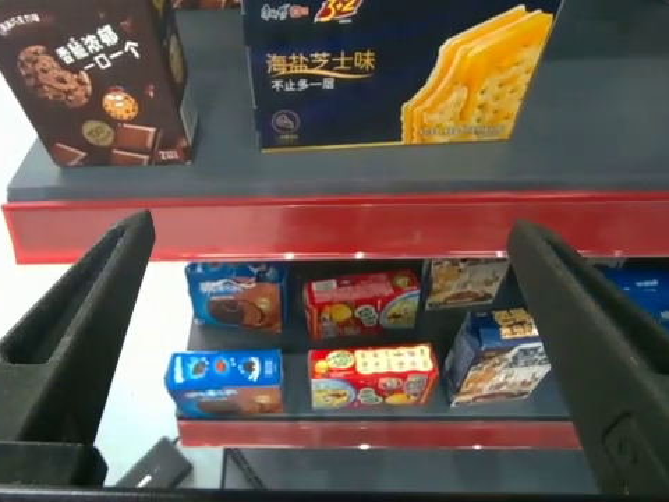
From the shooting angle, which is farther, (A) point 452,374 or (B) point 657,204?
(A) point 452,374

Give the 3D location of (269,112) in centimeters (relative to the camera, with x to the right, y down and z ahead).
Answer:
(-3.6, -7.6, 24.9)

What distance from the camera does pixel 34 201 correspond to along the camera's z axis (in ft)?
0.83

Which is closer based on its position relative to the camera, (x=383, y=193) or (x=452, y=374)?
(x=383, y=193)

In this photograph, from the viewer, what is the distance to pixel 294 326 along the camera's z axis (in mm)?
625

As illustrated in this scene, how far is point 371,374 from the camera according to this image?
20.14 inches

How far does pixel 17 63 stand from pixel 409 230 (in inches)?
8.79

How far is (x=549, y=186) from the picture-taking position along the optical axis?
10.53 inches

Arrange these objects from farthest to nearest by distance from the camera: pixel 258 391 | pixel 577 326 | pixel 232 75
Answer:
pixel 258 391, pixel 232 75, pixel 577 326

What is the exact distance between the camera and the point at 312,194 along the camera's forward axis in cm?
26.4

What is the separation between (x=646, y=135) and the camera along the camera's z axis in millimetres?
295

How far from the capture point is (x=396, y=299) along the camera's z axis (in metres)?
0.58

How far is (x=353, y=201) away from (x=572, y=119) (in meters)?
0.15

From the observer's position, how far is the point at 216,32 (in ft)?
1.22

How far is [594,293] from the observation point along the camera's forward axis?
0.10 m

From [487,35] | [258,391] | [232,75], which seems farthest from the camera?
[258,391]

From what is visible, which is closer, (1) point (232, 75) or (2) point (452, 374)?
(1) point (232, 75)

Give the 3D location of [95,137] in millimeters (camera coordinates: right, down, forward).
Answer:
(-138, -66, 252)

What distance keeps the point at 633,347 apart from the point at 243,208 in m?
0.20

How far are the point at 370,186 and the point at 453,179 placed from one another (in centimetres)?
4.7

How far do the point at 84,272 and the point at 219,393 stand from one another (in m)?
0.45

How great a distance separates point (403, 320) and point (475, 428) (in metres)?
0.15

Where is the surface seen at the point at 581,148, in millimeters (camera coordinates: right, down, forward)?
(146, -61, 284)
